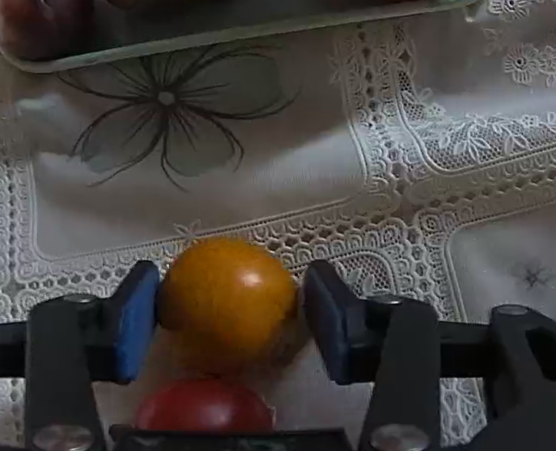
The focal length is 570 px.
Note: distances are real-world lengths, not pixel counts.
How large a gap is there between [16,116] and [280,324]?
12.1cm

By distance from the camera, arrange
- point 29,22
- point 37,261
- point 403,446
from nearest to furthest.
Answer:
point 403,446
point 29,22
point 37,261

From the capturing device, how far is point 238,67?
183 mm

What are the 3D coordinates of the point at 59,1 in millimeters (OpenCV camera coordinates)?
(-70, -70, 164)

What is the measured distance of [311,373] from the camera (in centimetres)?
16.1

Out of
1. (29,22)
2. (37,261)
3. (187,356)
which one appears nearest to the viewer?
(187,356)

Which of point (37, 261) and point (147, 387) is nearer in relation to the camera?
point (147, 387)

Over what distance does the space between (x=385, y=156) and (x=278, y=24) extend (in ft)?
0.177

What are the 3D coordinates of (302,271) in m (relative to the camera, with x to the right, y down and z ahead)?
(0.007, 0.014, 0.172)

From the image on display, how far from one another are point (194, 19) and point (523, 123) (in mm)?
113

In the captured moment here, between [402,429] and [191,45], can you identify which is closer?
[402,429]

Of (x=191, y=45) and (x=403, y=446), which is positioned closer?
(x=403, y=446)

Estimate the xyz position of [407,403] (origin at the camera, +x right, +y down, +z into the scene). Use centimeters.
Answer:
(1.6, 2.3, 6.9)

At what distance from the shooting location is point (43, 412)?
6.3 cm

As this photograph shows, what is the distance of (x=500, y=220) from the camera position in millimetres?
166

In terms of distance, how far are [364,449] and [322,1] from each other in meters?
0.153

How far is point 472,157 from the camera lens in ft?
0.547

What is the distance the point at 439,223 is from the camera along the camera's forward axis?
0.169 metres

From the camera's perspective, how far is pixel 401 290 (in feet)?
0.544

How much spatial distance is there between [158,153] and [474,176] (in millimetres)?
104

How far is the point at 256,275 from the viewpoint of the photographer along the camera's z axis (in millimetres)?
137

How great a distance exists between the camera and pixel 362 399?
0.510 ft

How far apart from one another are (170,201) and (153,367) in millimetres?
54
